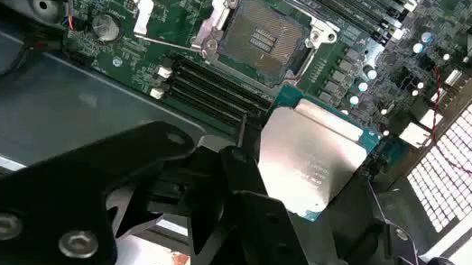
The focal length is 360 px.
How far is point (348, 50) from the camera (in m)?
0.289
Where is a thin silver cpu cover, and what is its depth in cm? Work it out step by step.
Position in the image: (311, 150)
Edge pixels: (261, 135), (347, 181)
Size in the image = sqrt((347 - 261)^2 + (181 - 135)^2) = 98 px
Real size ≈ 4.1 cm
Distance from the camera = focal length * real size / size in the image = 360 * 4.1 / 98 = 15.1 cm
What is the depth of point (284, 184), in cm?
15.5
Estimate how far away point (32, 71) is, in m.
0.261
